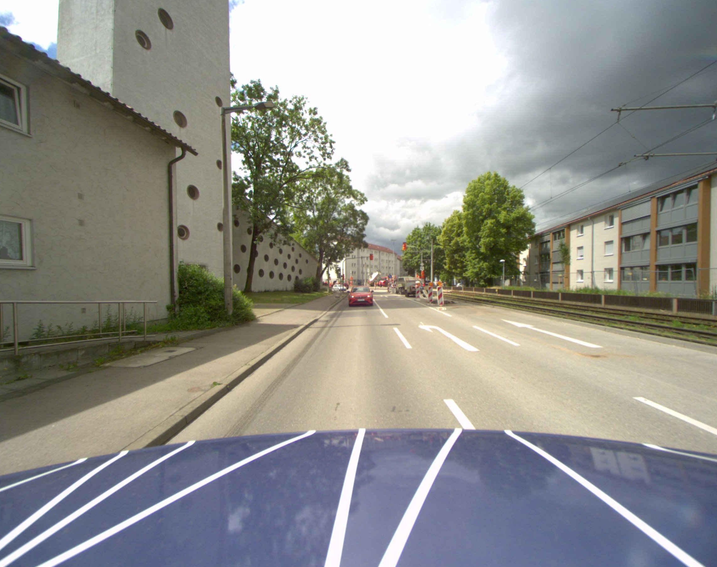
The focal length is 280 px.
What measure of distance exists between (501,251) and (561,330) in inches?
1431

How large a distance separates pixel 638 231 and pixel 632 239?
85 cm

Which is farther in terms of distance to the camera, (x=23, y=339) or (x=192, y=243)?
(x=192, y=243)

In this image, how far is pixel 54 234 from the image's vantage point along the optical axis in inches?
254

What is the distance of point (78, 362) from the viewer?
5331 millimetres

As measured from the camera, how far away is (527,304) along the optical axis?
2012cm

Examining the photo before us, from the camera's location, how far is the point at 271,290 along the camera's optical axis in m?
36.0

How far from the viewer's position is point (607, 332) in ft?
29.1

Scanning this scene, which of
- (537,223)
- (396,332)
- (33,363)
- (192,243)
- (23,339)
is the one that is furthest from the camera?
(537,223)

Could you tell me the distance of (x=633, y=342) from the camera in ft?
22.7

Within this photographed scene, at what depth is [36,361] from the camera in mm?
5005

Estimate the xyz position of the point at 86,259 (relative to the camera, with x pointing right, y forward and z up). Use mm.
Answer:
(-6653, 7091, 579)

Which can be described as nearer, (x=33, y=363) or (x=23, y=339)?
(x=33, y=363)

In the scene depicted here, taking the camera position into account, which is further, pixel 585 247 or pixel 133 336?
pixel 585 247

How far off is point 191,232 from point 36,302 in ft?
50.8

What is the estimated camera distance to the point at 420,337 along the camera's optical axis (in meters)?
8.72

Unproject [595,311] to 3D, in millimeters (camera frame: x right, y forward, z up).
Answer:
(13182, 15512, -1519)

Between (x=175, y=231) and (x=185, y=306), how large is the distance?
101 inches

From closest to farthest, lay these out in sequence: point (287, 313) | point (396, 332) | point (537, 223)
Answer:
point (396, 332) → point (287, 313) → point (537, 223)

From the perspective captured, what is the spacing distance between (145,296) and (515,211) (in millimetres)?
42133

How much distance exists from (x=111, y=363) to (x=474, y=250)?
4565 centimetres

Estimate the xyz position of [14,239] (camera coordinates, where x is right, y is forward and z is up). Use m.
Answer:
(-6.86, 5.81, 0.87)

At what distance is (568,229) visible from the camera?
33.6m
